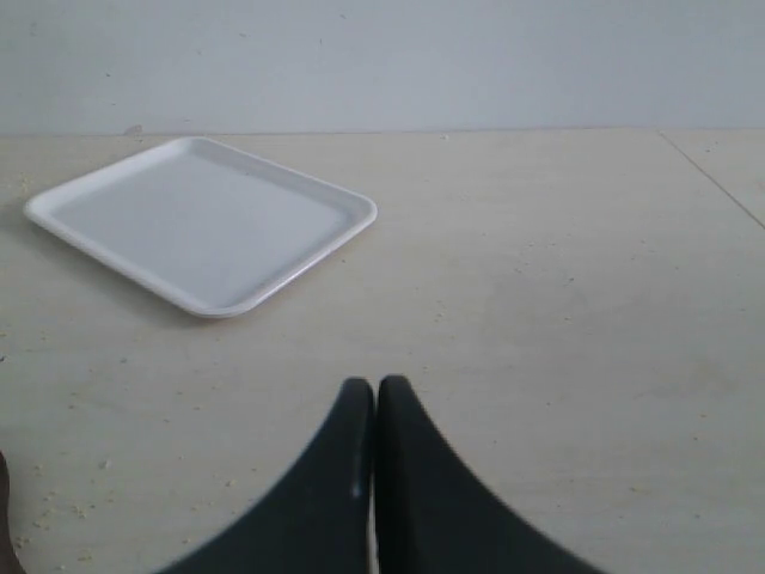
sideways offset of the white tray at (208, 224) from fingertips (centimetres; use signs: + is left): 14.1
